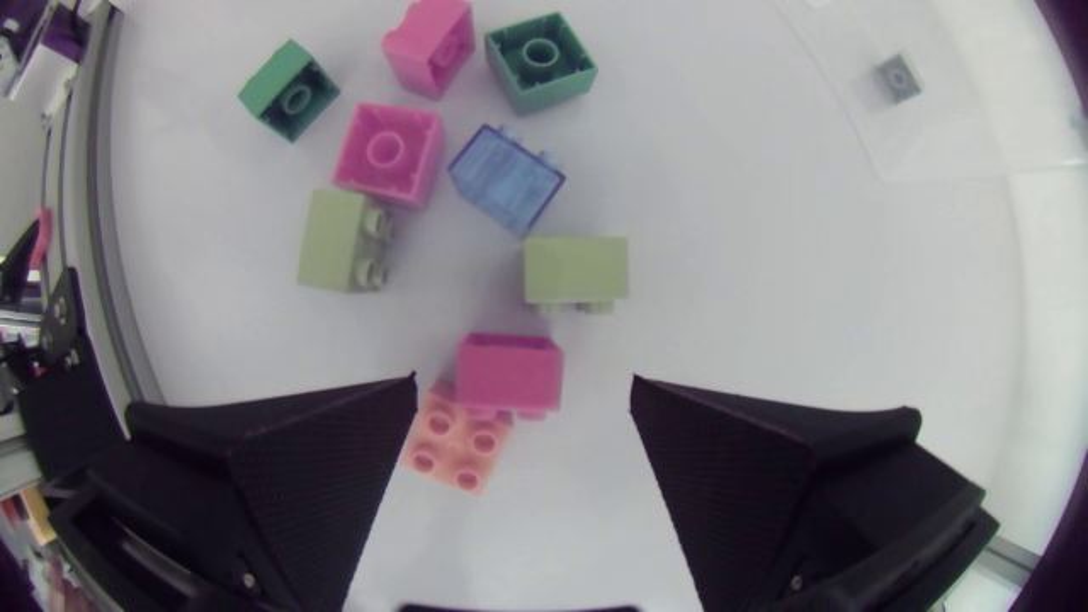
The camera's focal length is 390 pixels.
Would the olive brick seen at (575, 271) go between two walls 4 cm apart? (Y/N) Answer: Y.
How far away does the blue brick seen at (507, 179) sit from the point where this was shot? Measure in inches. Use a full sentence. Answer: The camera sees the blue brick seen at (507, 179) at a depth of 4.5 in.
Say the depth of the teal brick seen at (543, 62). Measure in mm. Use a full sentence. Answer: The camera sees the teal brick seen at (543, 62) at a depth of 131 mm.
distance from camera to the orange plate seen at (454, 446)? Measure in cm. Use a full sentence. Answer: The distance from the camera to the orange plate seen at (454, 446) is 12.2 cm.
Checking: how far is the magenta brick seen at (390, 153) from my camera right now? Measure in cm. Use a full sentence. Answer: Along the camera's viewing axis, the magenta brick seen at (390, 153) is 12.5 cm out.
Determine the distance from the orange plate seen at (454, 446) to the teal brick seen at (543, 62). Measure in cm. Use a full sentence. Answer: The estimated distance from the teal brick seen at (543, 62) to the orange plate seen at (454, 446) is 14.4 cm.
